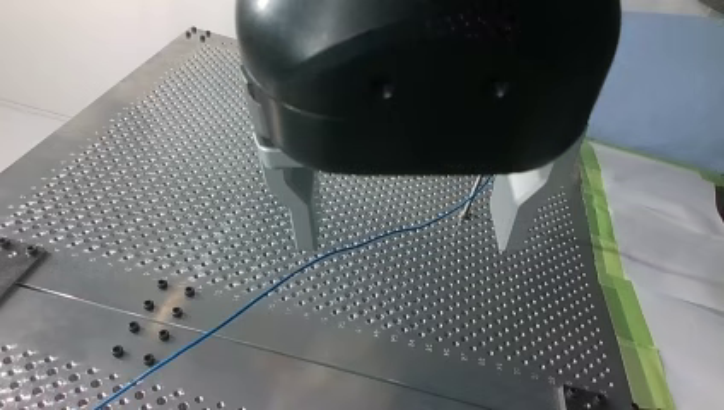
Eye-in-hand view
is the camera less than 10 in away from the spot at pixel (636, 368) No
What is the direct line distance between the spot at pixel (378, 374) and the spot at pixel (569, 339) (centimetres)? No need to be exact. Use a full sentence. The real-world distance between the spot at pixel (378, 374) and the spot at pixel (569, 339) is approximately 25 cm.
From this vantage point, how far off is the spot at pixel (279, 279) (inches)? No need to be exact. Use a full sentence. The spot at pixel (279, 279) lies at roughly 24 in from the camera.
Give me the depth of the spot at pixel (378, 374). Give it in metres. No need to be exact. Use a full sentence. Relative to the camera, the spot at pixel (378, 374) sits at a depth of 0.53 m.
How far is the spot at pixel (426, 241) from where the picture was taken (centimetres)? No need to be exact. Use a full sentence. The spot at pixel (426, 241) lies at roughly 71 cm from the camera.
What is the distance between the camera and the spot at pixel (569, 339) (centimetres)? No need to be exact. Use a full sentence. Measured from the camera, the spot at pixel (569, 339) is 63 cm away.
